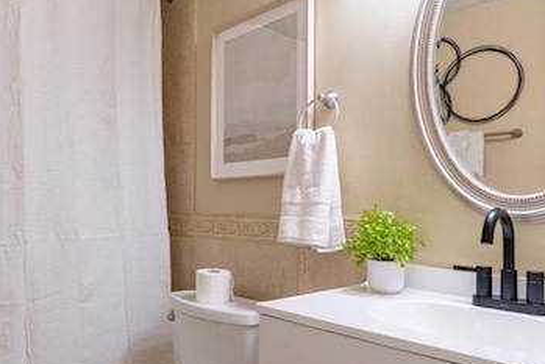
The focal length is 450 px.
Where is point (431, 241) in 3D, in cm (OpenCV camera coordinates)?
(41, 16, 123)

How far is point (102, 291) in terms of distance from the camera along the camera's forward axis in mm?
1678

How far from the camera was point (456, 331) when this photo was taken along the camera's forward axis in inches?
41.4

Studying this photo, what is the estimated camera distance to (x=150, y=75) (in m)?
1.95

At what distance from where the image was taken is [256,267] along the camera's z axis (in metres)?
1.64

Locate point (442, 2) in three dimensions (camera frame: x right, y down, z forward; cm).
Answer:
(43, -46, 124)

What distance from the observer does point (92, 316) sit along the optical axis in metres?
1.64

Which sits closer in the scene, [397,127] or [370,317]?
[370,317]

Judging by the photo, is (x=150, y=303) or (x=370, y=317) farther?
(x=150, y=303)

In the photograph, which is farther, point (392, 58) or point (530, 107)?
point (392, 58)

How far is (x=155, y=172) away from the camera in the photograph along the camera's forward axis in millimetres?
1910

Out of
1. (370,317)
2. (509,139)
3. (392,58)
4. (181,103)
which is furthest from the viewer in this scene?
(181,103)

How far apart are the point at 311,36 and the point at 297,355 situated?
3.36ft

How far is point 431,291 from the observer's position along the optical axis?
1206 millimetres

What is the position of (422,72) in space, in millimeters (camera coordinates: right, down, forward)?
(392, -291, 1262)

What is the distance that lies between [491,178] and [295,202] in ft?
1.66

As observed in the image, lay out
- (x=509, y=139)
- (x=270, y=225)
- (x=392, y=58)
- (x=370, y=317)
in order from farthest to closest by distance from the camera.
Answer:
(x=270, y=225) > (x=392, y=58) > (x=509, y=139) > (x=370, y=317)

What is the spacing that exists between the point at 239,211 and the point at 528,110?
3.28ft

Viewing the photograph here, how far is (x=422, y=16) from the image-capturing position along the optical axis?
4.15 feet

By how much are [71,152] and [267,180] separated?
0.75 meters

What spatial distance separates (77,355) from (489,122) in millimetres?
1540

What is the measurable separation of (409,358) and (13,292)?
1.29 m

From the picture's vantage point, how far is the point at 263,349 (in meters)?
1.00
